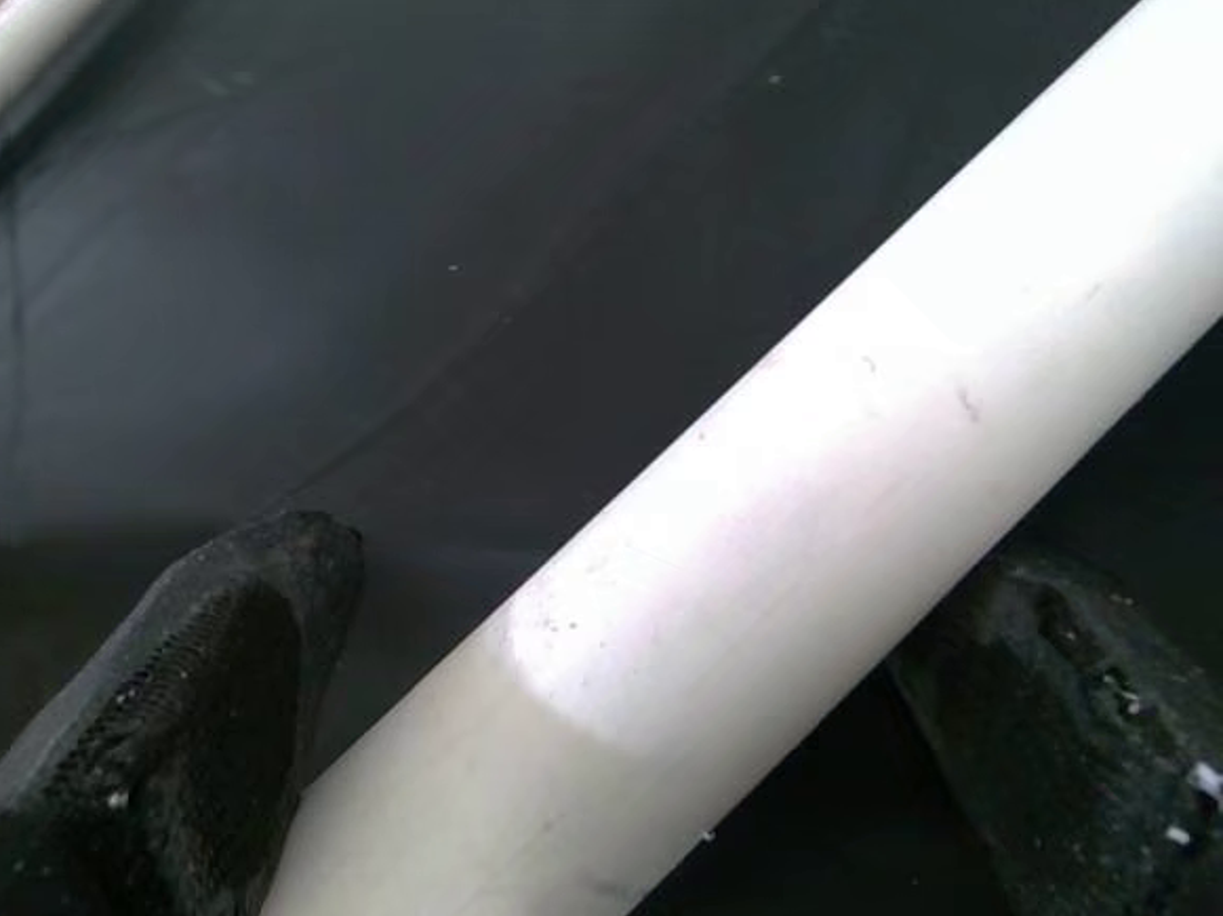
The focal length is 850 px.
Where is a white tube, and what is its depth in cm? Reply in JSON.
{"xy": [760, 489], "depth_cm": 7.9}
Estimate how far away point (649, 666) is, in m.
0.076
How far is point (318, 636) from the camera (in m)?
0.088
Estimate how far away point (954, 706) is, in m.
0.082
